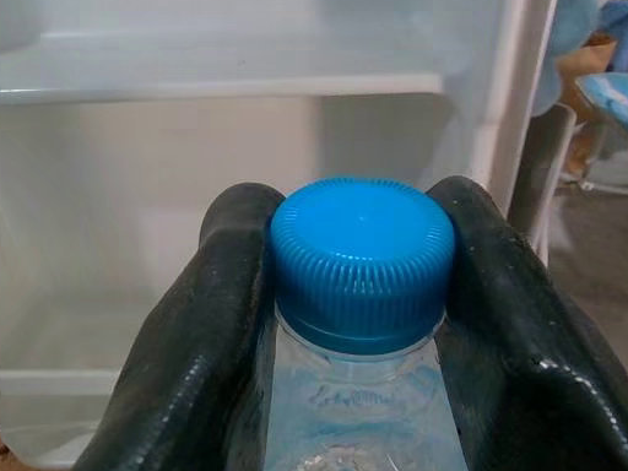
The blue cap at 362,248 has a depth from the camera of 7 centimetres.
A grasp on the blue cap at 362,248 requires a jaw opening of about 3 centimetres.
